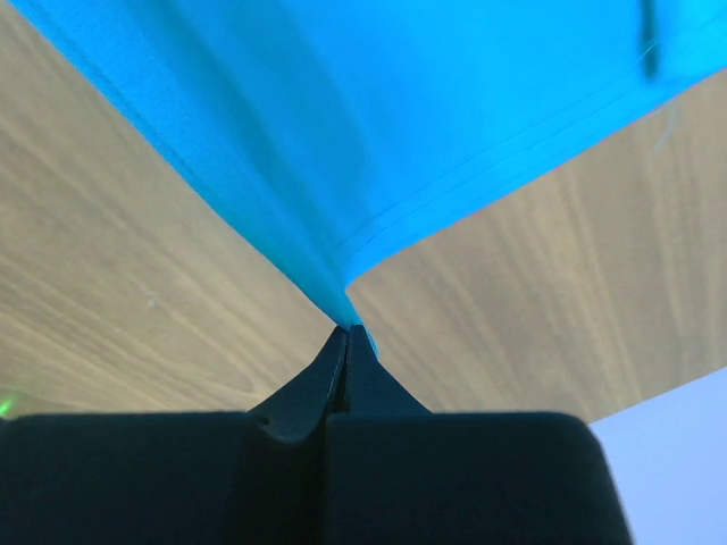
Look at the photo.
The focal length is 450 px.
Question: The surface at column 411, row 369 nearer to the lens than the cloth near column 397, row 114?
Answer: No

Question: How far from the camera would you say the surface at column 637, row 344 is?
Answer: Around 28.9 centimeters

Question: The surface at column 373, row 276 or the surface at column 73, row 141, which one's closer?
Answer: The surface at column 73, row 141

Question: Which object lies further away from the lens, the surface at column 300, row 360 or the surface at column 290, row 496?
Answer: The surface at column 300, row 360

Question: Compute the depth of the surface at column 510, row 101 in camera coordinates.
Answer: Around 17.3 centimeters

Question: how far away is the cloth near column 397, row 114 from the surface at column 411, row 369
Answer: Around 15.6 centimeters

